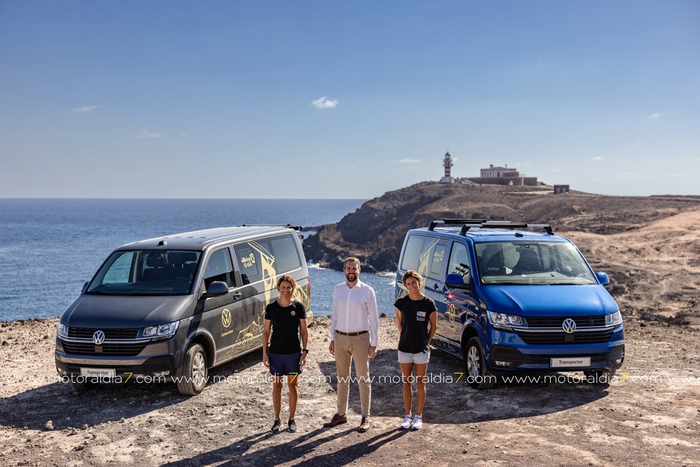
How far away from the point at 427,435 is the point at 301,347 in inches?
70.4

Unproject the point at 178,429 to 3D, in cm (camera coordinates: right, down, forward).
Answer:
(-209, 238, 718)

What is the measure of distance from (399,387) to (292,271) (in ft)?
10.6

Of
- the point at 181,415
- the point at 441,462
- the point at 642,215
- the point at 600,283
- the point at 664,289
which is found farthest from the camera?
the point at 642,215

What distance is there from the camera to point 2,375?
32.9ft

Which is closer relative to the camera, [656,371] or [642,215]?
[656,371]

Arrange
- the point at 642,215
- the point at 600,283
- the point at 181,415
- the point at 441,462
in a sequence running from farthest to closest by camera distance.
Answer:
the point at 642,215 > the point at 600,283 > the point at 181,415 > the point at 441,462

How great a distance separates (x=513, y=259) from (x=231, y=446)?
513 cm

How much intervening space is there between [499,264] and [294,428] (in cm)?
415

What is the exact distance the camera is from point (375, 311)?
6.69m

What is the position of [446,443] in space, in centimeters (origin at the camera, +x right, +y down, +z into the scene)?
(107, 234, 658)

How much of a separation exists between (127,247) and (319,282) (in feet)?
181

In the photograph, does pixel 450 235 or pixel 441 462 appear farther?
pixel 450 235

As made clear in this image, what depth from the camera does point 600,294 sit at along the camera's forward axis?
28.2 ft

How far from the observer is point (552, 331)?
8.02m

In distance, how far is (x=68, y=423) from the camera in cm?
748

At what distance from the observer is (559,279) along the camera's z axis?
356 inches

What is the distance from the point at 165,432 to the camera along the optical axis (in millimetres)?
7102

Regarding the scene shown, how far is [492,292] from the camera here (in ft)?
28.1

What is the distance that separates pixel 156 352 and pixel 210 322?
100 centimetres

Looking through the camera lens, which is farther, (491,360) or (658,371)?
(658,371)

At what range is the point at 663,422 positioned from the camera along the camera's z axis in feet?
23.5

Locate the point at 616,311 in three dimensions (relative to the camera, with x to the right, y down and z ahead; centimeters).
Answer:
(377, 111, 838)
